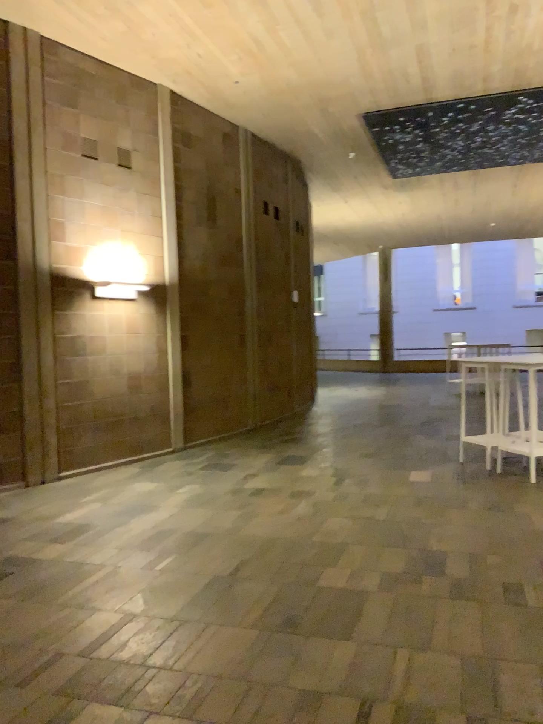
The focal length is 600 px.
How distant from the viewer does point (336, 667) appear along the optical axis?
2646mm

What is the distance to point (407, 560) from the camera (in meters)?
3.85

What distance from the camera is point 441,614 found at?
10.2 ft

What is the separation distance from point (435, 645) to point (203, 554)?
68.7 inches

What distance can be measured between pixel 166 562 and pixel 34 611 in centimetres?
87

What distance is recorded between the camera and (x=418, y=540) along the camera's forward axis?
4191mm

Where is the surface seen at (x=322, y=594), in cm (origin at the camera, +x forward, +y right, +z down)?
(339, 29, 135)

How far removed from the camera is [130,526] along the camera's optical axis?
471 centimetres

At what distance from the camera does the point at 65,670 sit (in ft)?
8.87

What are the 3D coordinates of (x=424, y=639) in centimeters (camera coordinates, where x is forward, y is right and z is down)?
(286, 73, 135)

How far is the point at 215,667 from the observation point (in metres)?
2.68

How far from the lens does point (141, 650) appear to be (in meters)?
2.85

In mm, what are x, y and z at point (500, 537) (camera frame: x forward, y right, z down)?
(4191, 1598, 1272)

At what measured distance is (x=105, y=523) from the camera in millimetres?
4809
